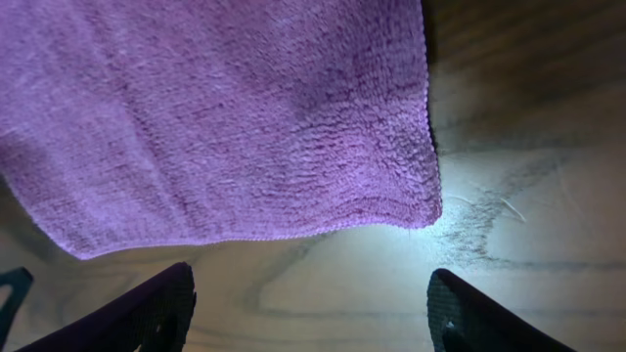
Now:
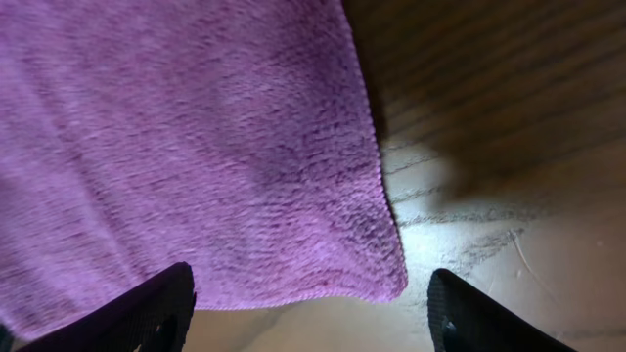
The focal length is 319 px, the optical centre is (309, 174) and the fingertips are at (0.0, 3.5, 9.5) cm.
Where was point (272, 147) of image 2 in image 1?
[319, 71]
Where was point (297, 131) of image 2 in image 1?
[347, 52]
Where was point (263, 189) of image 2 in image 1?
[308, 112]
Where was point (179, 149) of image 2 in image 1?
[225, 76]
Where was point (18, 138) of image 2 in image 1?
[68, 68]
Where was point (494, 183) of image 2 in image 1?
[543, 109]
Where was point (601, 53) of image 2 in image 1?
out of view
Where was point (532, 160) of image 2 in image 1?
[585, 85]
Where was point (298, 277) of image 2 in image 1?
[335, 204]
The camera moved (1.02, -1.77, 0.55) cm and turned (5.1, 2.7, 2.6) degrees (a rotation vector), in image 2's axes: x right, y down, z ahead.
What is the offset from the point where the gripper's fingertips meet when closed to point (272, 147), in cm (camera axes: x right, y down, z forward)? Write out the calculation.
Same point in image 1: (319, 71)
Lens distortion: small
Corrected for the turn = (319, 71) rotated by (-5.1, -2.7, -2.6) degrees = (300, 102)
Disparity in y = 102 − 147 = -45 px
Pixels from centre = 102 − 174 = -72 px
Depth = (focal length × move down − pixels from centre × move ahead) / disparity = (319 × (-1.77) − (-72) × 0.55) / (-45) = (-564.63 − (-39.6)) / (-45) = -525.03 / (-45) = 11.7 cm
Right of the camera = (x − centre x) × depth / focal length = (272 − 309) × 11.7 / 319 = -1.4 cm
Down from the camera = (y − centre y) × depth / focal length = (147 − 174) × 11.7 / 319 = -1.0 cm
From the fingertips = (right, down, depth) − fingertips = (-1.4, -1.0, 11.7) − (0.0, 3.5, 9.5) = (-1.4, -4.5, 2.2) cm
Is that point where the fingertips would close? no
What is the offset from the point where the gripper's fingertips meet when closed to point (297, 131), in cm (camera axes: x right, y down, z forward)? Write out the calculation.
Same point in image 1: (347, 52)
Lens distortion: small
Corrected for the turn = (347, 52) rotated by (-5.1, -2.7, -2.6) degrees = (326, 83)
Disparity in y = 83 − 131 = -48 px
Pixels from centre = 83 − 174 = -91 px
Depth = (focal length × move down − pixels from centre × move ahead) / disparity = (319 × (-1.77) − (-91) × 0.55) / (-48) = (-564.63 − (-50.05)) / (-48) = -514.58 / (-48) = 10.7 cm
Right of the camera = (x − centre x) × depth / focal length = (297 − 309) × 10.7 / 319 = -0.4 cm
Down from the camera = (y − centre y) × depth / focal length = (131 − 174) × 10.7 / 319 = -1.4 cm
From the fingertips = (right, down, depth) − fingertips = (-0.4, -1.4, 10.7) − (0.0, 3.5, 9.5) = (-0.4, -4.9, 1.2) cm
Is that point where the fingertips would close? no
